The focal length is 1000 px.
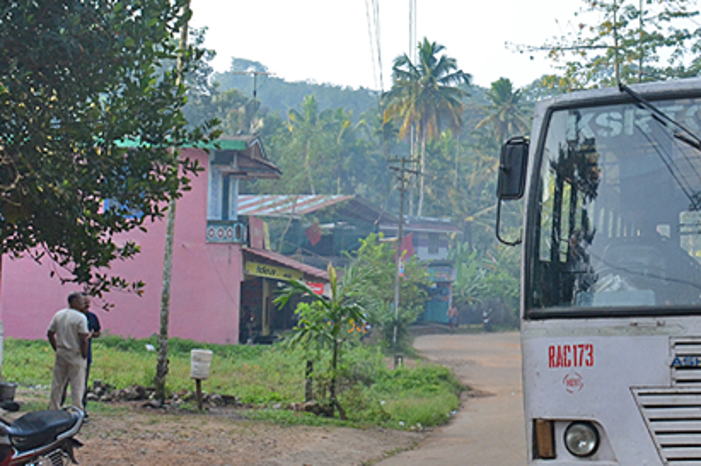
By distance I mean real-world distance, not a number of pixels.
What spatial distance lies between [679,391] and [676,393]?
0.02m

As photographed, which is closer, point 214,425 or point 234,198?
point 214,425

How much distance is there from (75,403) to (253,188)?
41.8 metres

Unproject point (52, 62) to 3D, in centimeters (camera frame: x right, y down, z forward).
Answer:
(-277, -159, 966)

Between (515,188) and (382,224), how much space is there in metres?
46.4

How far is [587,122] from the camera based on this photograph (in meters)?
5.84

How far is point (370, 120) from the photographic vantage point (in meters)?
76.4

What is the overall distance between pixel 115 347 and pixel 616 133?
22.6 m

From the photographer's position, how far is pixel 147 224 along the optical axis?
97.1 feet

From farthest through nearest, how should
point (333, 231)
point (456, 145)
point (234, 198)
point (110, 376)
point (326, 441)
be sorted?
point (456, 145)
point (333, 231)
point (234, 198)
point (110, 376)
point (326, 441)

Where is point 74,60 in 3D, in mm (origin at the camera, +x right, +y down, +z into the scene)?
(-2599, -1625, 9763)

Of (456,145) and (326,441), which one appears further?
(456,145)

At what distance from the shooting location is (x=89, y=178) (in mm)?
9995

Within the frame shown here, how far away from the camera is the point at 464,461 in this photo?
12.1 metres

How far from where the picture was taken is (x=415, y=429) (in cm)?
1633

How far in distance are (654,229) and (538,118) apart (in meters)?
1.00

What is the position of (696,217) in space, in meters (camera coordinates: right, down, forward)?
(1.94, -0.09, 5.45)

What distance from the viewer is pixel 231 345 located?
28.7 meters

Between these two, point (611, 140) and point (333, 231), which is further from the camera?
point (333, 231)

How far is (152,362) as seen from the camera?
2349 centimetres

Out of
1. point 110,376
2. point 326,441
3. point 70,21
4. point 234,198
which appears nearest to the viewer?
point 70,21

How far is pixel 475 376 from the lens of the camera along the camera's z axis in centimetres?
2833

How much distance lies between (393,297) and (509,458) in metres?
29.4
